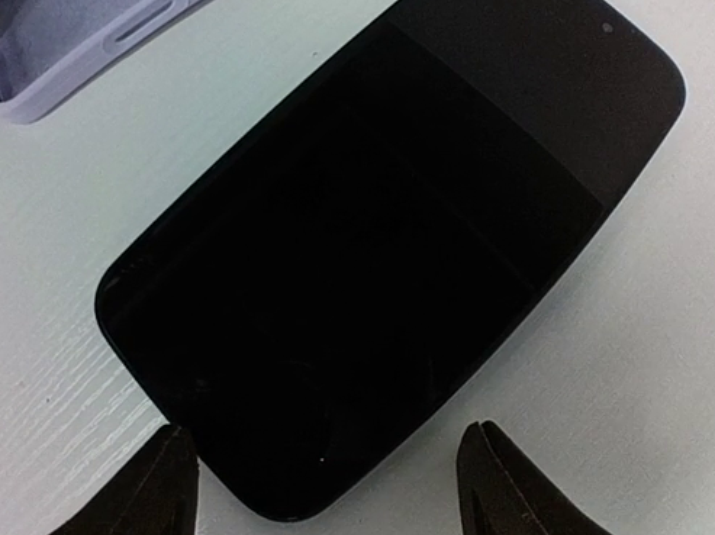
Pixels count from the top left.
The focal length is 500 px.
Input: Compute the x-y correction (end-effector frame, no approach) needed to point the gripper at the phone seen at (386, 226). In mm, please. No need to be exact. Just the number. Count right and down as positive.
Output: (12, -37)
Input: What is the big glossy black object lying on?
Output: It is lying on a white table with a faint wood-grain texture.
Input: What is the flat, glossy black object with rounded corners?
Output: A phone
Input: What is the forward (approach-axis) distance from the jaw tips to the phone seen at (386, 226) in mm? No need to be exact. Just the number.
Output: 29
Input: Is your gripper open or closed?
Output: Open
